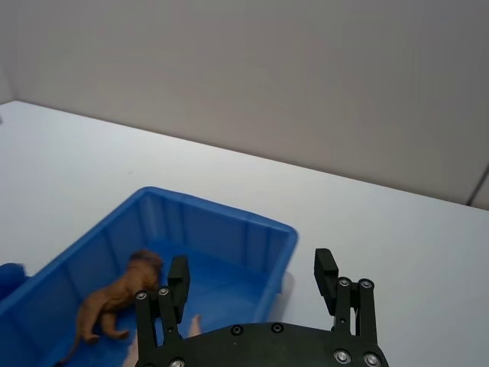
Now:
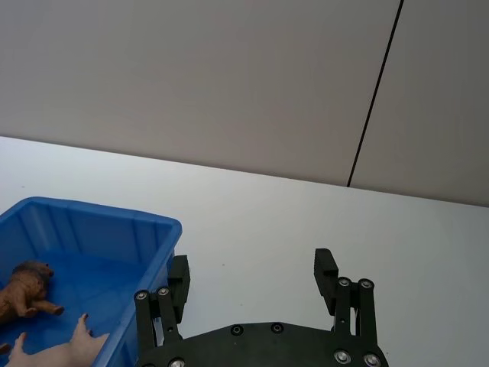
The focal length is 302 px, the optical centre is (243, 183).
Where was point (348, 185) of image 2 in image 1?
[468, 204]
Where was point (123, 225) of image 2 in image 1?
[235, 225]
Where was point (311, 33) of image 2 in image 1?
[457, 23]
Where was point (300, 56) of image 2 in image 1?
[437, 52]
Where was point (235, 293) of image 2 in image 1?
hidden
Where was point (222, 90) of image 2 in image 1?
[334, 88]
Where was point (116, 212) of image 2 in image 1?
[229, 211]
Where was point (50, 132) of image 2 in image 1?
[152, 122]
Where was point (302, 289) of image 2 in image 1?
[425, 323]
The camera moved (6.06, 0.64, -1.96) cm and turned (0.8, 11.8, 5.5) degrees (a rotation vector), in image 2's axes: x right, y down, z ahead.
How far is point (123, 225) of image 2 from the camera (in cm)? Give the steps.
In image 1: (235, 225)
Lens distortion: small
Corrected for the turn = (235, 225) rotated by (-0.8, -11.8, -5.5) degrees = (176, 234)
Disparity in x = 176 − 123 = 53 px
Pixels from centre = 176 − 243 = -67 px
Depth = (focal length × move right − pixels from centre × move ahead) ÷ disparity = (302 × 6.06 − (-67) × (-1.96)) ÷ 53 = (1830.12 − 131.32) ÷ 53 = 1698.8 ÷ 53 = 32.1 cm
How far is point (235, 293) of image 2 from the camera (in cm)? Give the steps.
In image 1: hidden, so can't triangulate
Estimated depth ≈ 32.8 cm
